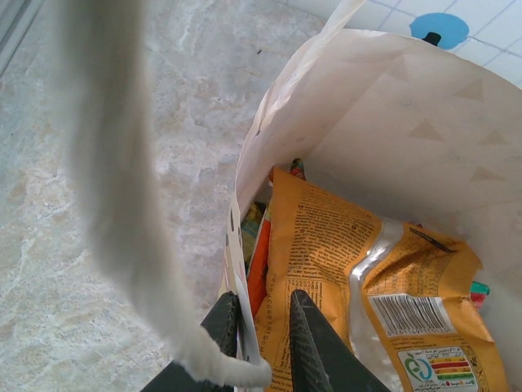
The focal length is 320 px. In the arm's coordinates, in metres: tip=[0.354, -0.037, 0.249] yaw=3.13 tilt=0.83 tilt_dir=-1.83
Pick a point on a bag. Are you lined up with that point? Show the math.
Bag: at (392, 106)
Spot straight below the gripper: (201, 303)
Gap right in the picture: about 0.067 m
Gap up in the picture: about 0.088 m
Picture right, in the arm's axes = (cos(yaw), sin(yaw)) = (cos(3.13), sin(3.13)) = (-1.000, 0.012)
Picture up, in the arm's axes = (-sin(yaw), cos(yaw)) = (-0.012, -1.000)
Move = gap right * picture right + gap up * picture up = 0.067 * (-1.000, 0.012) + 0.088 * (-0.012, -1.000) = (-0.068, -0.087) m
Goal = tip + move = (0.354, -0.037) + (-0.068, -0.087) = (0.286, -0.124) m
Length of the move = sqrt((-0.068)^2 + (-0.087)^2) = 0.110 m
Lined up (within 0.02 m)? 0.110 >= 0.02, so no
